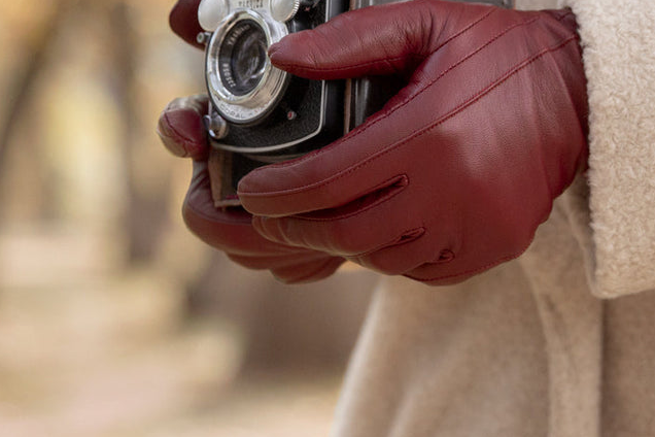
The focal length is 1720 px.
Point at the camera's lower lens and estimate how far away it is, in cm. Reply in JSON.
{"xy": [243, 59], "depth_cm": 64.0}
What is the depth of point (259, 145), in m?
0.63
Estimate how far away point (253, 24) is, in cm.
62.9
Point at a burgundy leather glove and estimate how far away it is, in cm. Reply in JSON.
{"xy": [433, 139], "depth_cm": 57.3}
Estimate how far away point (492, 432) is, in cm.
71.1
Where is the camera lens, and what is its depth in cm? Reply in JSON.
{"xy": [244, 67], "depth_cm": 63.9}
